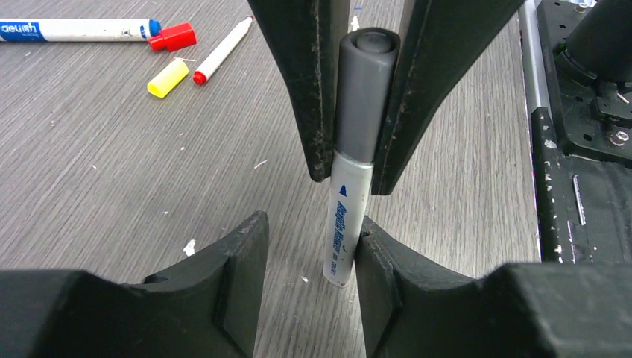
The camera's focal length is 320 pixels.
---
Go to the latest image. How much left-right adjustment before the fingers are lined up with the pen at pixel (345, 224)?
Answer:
right by 1.2 cm
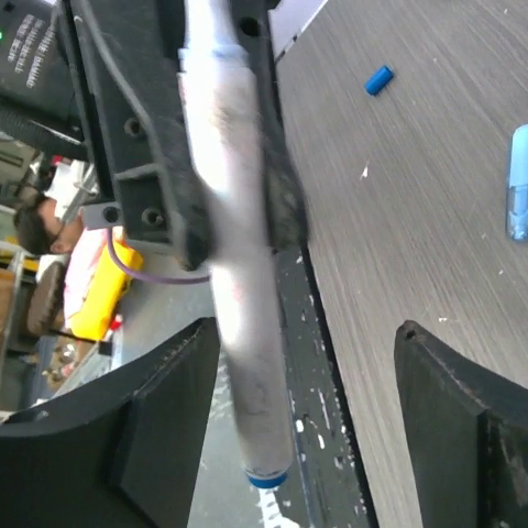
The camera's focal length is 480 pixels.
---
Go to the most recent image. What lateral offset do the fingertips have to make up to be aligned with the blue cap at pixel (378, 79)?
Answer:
right by 7.4 cm
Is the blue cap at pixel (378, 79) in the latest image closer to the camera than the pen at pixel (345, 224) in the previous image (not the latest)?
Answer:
no
